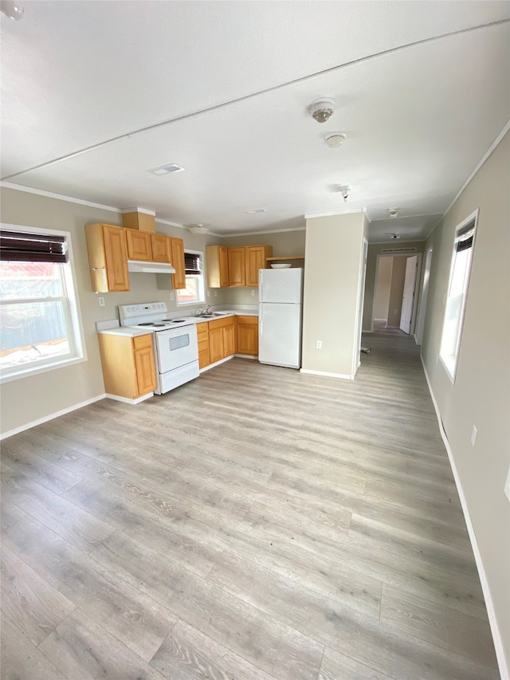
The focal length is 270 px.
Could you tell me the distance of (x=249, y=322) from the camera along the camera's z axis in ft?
17.5

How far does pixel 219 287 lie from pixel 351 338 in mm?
2860

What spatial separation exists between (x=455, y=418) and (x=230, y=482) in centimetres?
197

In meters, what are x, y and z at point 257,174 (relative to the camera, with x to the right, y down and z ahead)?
(0.03, -1.52, 2.51)

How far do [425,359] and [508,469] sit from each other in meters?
3.96

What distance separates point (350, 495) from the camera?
1993 millimetres

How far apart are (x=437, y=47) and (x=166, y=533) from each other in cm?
281

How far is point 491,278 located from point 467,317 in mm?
557

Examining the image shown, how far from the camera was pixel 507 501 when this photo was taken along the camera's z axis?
124cm

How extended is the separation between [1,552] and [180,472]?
1107 millimetres

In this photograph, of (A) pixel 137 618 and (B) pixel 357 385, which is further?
(B) pixel 357 385

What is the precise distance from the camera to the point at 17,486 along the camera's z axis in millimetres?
2117

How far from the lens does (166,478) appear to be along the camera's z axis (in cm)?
218

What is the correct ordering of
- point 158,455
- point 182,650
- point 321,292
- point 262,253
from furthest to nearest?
1. point 262,253
2. point 321,292
3. point 158,455
4. point 182,650

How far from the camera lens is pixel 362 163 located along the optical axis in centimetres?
228

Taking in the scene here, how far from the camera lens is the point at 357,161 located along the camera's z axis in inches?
88.0

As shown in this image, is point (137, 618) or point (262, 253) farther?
point (262, 253)

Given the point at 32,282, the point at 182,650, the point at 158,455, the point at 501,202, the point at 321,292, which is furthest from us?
the point at 321,292

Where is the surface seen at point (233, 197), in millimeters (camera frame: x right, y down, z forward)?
(-249, -1682, 3201)

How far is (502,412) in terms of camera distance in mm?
1409

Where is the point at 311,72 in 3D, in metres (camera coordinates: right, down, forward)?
(0.26, -1.23, 1.25)

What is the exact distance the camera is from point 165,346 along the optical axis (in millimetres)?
3697

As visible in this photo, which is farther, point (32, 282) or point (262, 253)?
point (262, 253)
